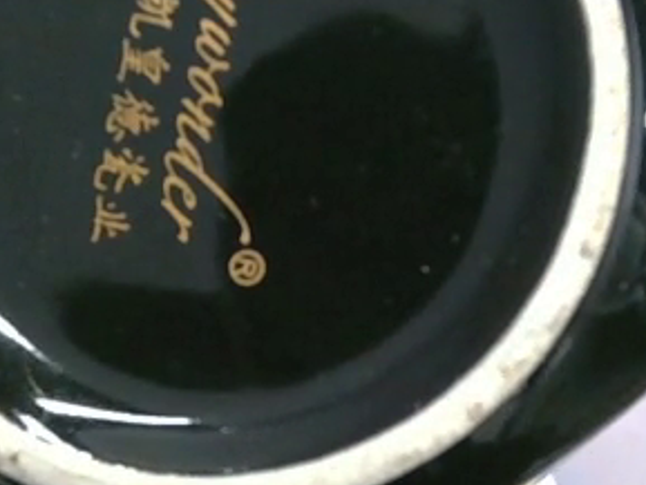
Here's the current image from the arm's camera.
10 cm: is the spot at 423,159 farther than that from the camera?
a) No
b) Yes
a)
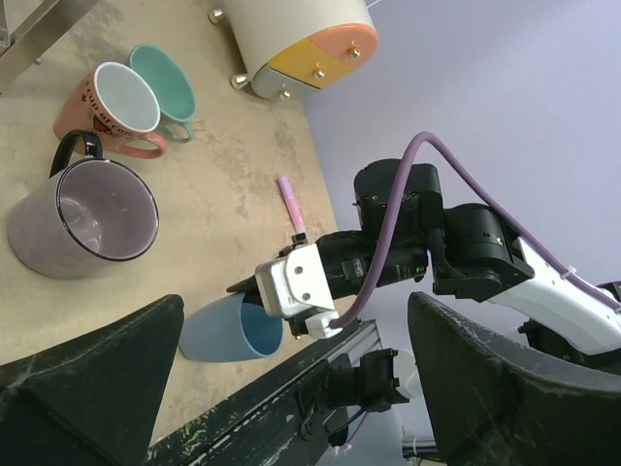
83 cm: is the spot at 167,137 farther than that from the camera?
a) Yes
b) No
b)
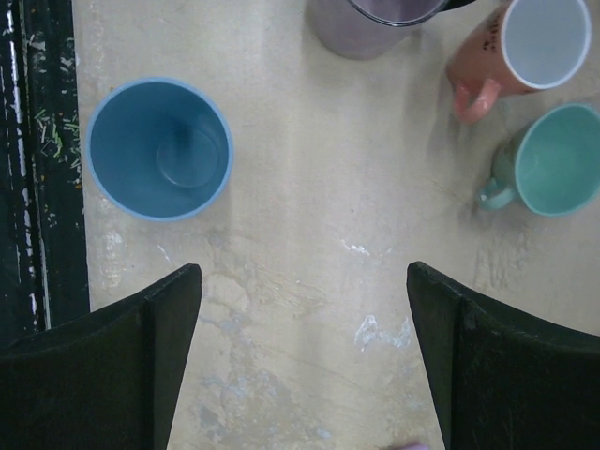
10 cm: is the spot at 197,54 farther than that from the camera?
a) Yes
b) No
a)
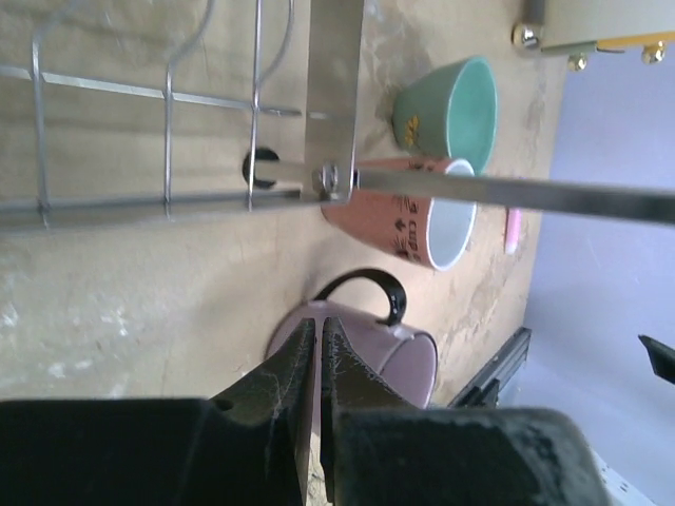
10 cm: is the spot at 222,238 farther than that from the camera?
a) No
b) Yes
b)
